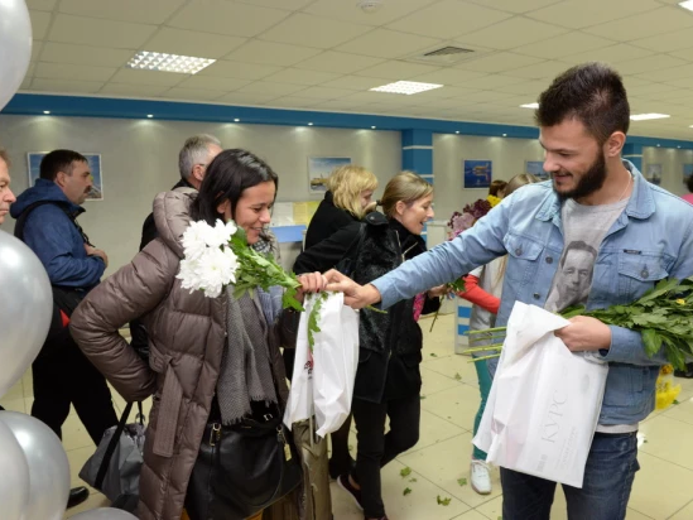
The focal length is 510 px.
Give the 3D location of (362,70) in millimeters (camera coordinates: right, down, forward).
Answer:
(192, -2249, 6055)

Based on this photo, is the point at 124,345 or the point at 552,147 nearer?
the point at 552,147

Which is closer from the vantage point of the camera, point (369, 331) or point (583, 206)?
point (583, 206)

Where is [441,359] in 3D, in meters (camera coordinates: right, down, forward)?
(0.91, 0.96, 4.97)

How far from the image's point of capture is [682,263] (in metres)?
1.28

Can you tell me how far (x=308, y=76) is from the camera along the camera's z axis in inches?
245

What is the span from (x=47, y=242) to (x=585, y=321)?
222 cm

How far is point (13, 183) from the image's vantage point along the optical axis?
259 inches

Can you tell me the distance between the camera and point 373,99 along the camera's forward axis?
26.0 ft

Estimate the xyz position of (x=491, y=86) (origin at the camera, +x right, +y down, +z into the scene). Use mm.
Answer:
(2053, -2459, 7300)

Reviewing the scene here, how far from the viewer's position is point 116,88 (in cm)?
636

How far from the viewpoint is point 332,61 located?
220 inches

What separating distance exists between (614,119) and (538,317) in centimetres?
51

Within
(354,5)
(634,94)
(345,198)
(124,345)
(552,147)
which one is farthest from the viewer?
(634,94)

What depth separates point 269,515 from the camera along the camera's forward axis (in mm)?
1800

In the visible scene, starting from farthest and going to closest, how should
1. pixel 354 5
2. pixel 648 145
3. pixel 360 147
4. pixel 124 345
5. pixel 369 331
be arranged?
pixel 648 145 > pixel 360 147 > pixel 354 5 > pixel 369 331 > pixel 124 345

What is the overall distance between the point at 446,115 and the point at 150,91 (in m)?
5.64

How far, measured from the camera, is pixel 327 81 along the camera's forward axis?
6546 mm

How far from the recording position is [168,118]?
7.38m

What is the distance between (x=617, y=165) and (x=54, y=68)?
5747 mm

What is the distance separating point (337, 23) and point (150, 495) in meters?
4.01

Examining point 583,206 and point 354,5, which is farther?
point 354,5

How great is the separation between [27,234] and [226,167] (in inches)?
53.5
